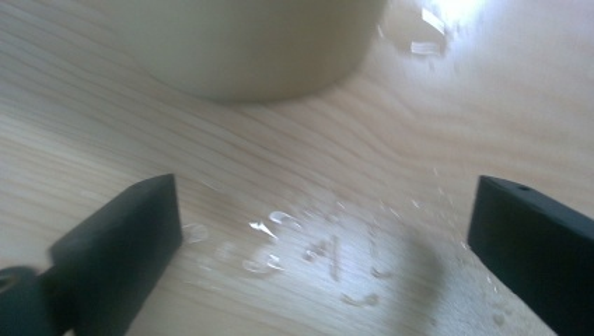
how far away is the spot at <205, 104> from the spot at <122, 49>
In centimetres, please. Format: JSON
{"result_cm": 5.1}
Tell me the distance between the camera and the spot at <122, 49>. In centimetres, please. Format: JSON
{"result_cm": 14.4}
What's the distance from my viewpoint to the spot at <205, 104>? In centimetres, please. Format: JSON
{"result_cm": 13.6}
